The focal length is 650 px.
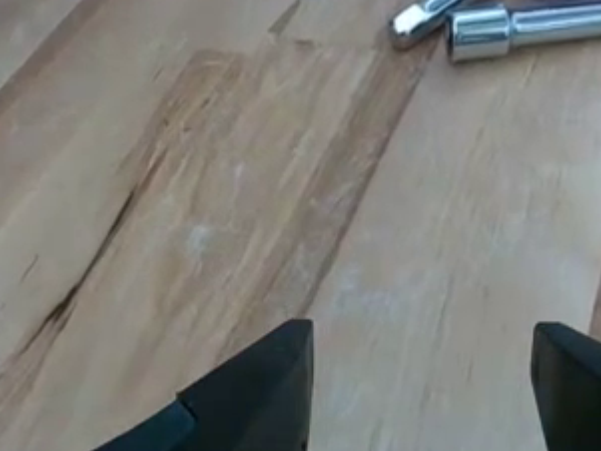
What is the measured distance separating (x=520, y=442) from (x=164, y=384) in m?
0.089

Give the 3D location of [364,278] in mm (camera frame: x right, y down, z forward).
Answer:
(18, 14, 176)

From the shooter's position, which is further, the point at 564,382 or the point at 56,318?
the point at 56,318

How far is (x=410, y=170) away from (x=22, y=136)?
13.6cm

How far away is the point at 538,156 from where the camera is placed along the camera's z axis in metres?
0.188

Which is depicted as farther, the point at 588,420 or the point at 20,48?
the point at 20,48

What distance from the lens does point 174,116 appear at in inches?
8.92

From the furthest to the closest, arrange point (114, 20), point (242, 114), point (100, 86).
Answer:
point (114, 20) > point (100, 86) > point (242, 114)

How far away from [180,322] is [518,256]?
0.306ft

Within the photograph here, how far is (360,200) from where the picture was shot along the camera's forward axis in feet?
0.628

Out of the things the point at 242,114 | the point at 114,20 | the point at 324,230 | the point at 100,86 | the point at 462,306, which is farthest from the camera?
the point at 114,20

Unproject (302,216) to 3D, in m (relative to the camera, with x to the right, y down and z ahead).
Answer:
(0.001, -0.003, 0.192)

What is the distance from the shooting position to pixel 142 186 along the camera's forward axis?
0.211 metres

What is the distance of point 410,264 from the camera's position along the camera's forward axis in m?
0.175

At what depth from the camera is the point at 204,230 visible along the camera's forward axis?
196mm

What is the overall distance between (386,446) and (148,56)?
16.9cm

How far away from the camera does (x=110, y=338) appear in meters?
0.180

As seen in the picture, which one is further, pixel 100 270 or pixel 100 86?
pixel 100 86

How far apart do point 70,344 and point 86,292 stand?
0.053 ft

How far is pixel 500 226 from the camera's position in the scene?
17.6cm

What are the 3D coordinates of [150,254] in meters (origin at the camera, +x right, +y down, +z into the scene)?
(-0.043, 0.009, 0.194)

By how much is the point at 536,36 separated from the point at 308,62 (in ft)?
0.255

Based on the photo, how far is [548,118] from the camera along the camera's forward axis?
0.195 m
